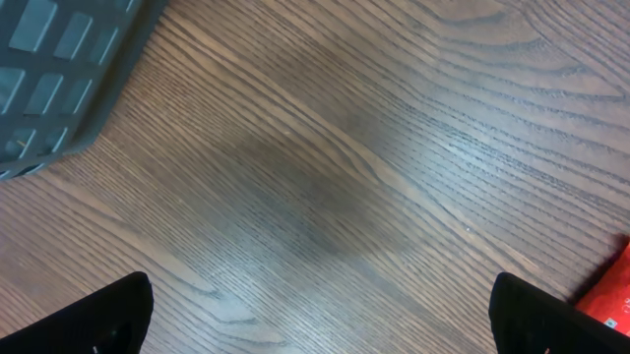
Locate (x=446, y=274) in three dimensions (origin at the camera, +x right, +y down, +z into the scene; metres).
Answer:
(0.096, 0.072, 0.235)

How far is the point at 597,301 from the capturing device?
214mm

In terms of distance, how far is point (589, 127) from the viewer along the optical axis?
0.692 ft

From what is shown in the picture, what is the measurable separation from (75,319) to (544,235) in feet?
0.863

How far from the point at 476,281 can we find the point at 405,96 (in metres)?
0.145

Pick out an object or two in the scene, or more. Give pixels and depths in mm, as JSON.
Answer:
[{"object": "orange package", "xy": [614, 289], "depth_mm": 209}]

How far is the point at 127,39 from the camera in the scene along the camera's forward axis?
218mm

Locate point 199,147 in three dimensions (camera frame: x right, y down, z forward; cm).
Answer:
(-9.2, -2.3, 24.9)

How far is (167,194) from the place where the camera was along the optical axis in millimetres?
257

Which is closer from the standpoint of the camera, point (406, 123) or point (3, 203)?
point (406, 123)

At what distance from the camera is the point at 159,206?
0.260 m

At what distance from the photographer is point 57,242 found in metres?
0.278

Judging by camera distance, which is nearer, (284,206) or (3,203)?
(284,206)

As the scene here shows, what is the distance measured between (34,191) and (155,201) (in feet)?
0.373

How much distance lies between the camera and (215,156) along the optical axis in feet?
0.813

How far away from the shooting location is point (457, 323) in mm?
239

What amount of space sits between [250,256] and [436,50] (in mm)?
204
